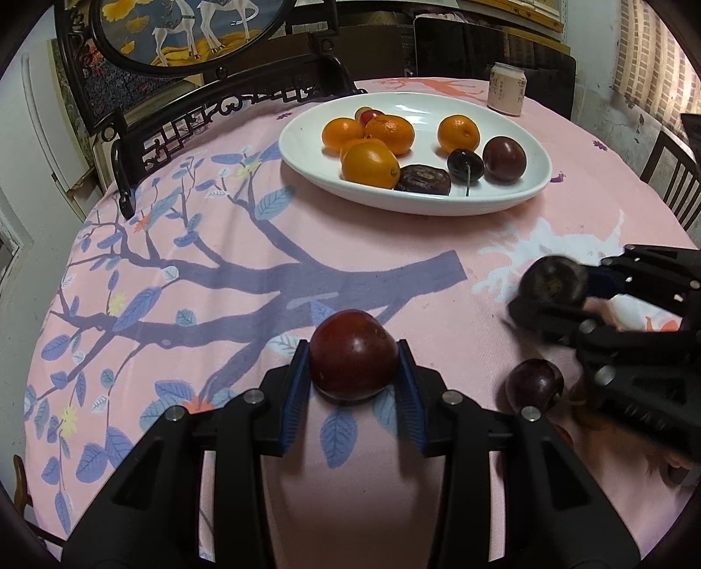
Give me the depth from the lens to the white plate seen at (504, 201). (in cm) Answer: 14.2
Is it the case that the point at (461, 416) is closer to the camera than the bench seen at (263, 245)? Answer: Yep
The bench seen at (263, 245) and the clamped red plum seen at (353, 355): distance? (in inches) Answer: 4.4
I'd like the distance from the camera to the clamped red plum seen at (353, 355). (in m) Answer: 0.098
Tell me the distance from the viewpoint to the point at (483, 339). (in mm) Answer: 126
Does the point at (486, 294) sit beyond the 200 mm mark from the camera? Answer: Nope
